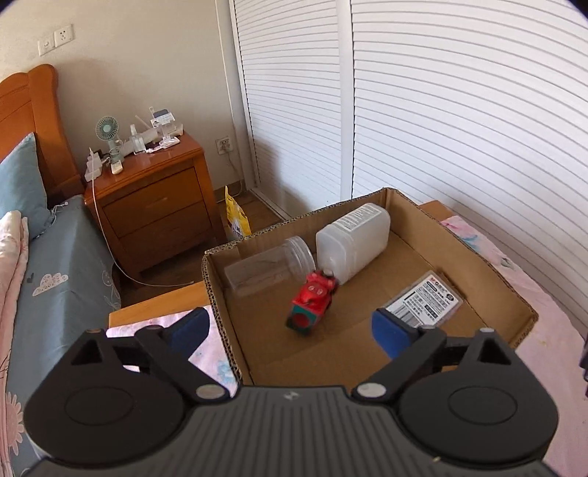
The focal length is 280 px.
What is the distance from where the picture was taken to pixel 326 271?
0.306 metres

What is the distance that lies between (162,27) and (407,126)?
3.640 ft

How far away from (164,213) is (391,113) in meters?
0.839

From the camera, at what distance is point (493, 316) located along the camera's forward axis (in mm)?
221

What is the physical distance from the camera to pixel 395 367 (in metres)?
0.068

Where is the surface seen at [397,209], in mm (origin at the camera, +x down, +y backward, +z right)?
(-48, -337, 139)

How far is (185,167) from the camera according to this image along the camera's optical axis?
2.945ft

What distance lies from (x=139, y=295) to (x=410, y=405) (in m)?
1.136

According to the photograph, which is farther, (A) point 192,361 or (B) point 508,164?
(B) point 508,164

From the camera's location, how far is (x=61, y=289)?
0.470m

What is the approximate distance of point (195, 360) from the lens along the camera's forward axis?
0.260m

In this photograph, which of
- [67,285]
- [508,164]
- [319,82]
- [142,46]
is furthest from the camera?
[142,46]

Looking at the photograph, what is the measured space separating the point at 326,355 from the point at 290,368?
0.118ft

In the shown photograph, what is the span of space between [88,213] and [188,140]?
476 millimetres

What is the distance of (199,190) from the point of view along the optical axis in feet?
3.247

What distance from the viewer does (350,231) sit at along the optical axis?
0.276 meters

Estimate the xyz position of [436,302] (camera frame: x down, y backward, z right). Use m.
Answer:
(0.058, -0.250, 0.150)

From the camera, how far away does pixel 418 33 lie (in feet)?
1.176

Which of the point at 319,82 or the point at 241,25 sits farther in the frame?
the point at 241,25

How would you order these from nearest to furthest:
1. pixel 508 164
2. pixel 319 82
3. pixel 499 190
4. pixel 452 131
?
pixel 508 164
pixel 499 190
pixel 452 131
pixel 319 82

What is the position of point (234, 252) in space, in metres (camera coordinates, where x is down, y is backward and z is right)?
(0.007, -0.285, -0.059)

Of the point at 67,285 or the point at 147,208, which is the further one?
the point at 147,208

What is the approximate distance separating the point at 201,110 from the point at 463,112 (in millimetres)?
1157
